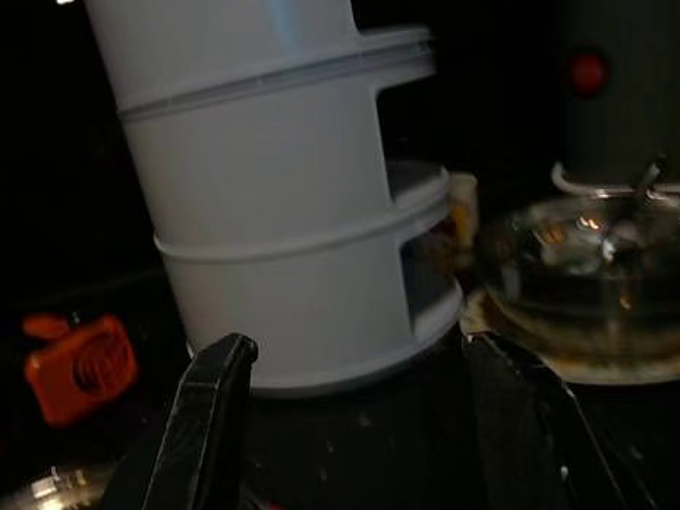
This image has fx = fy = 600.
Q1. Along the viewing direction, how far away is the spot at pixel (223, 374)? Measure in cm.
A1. 8.6 cm.

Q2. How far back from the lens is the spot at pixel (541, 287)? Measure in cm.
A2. 36.6 cm.

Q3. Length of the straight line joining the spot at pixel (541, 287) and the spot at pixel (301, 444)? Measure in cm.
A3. 17.7 cm.

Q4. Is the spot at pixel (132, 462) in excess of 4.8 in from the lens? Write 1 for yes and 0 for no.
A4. 0

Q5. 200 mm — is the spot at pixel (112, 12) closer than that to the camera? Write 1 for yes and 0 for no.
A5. 0

